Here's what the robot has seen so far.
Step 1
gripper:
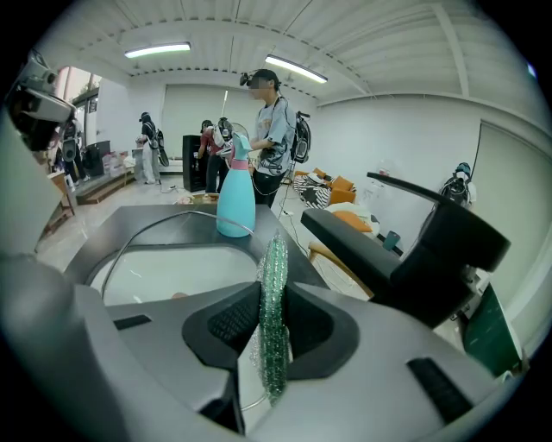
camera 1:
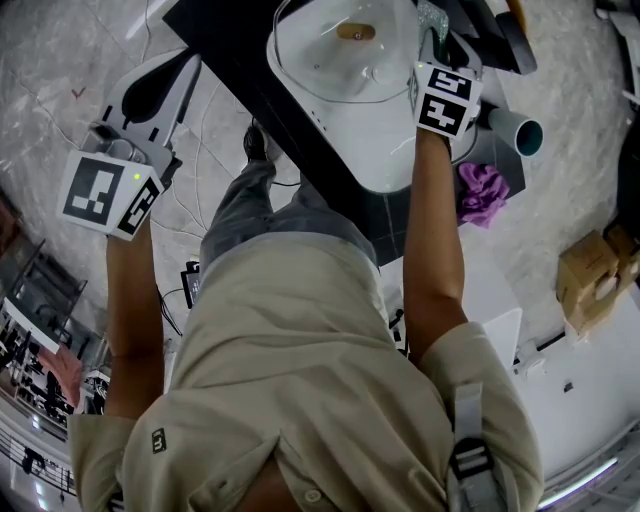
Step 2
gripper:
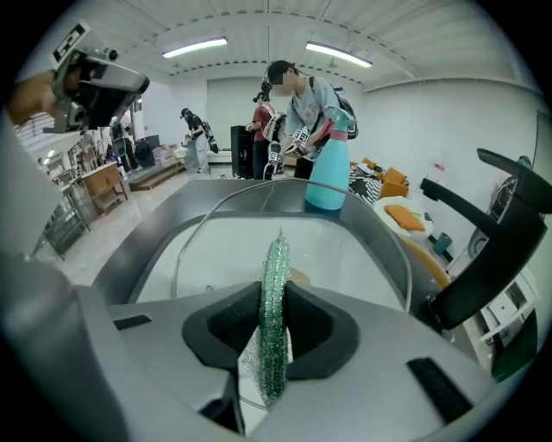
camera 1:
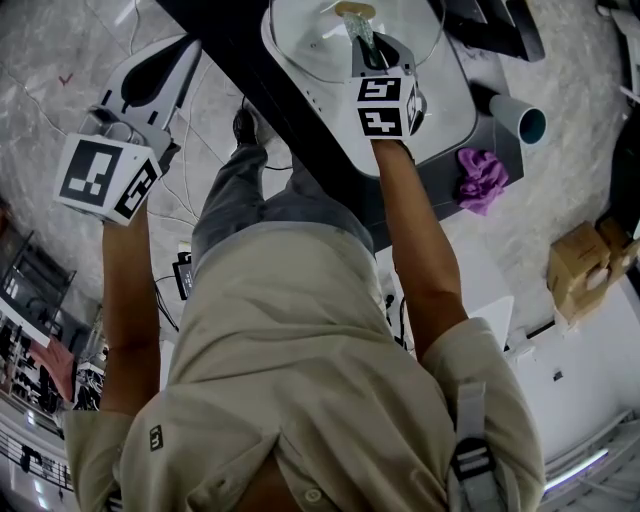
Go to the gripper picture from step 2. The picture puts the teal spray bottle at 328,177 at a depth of 0.7 feet.
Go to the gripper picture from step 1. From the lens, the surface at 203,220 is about 0.9 feet away.
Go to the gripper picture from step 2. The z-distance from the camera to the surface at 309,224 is 0.7 feet.
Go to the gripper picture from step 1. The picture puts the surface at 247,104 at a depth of 9.3 feet.
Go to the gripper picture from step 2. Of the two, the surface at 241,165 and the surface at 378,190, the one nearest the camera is the surface at 378,190.
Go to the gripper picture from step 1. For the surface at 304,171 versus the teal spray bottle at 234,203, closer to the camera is the teal spray bottle at 234,203.
